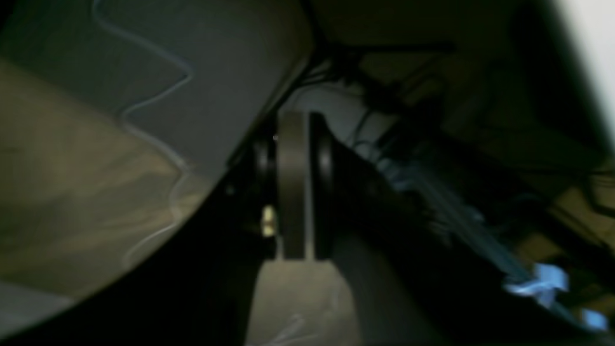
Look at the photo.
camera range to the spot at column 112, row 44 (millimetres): 583
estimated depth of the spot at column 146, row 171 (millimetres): 731
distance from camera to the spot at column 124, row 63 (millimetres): 604
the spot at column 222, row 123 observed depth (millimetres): 724
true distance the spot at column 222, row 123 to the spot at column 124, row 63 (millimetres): 210
